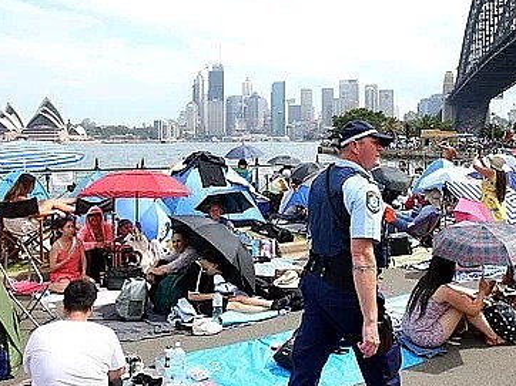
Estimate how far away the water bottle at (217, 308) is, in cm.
603.5
